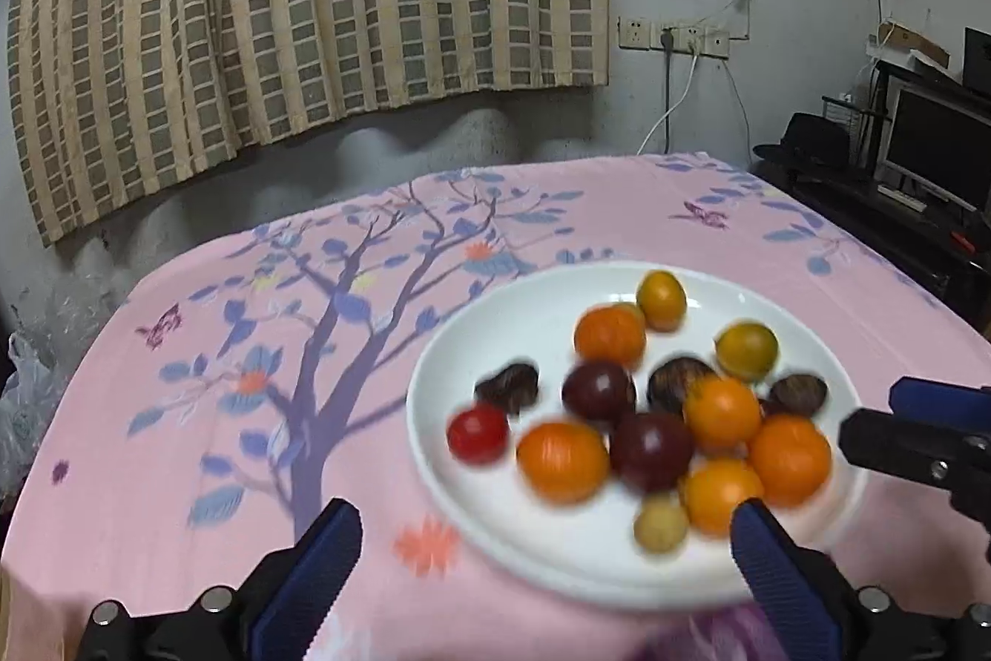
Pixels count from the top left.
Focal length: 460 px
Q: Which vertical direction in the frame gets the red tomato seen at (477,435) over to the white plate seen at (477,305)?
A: Up.
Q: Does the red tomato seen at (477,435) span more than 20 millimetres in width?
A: Yep.
